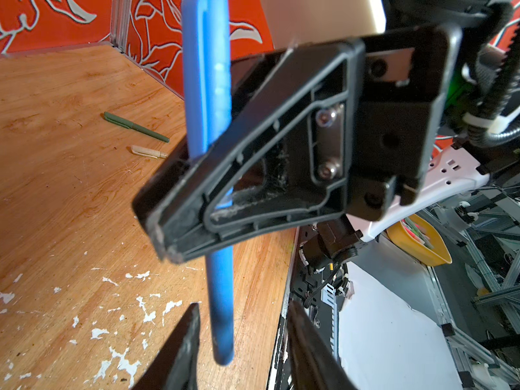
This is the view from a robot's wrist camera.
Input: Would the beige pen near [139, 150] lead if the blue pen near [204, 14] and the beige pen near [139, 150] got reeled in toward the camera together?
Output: no
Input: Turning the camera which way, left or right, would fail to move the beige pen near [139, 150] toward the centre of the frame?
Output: right
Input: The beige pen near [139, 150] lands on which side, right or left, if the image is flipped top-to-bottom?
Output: left
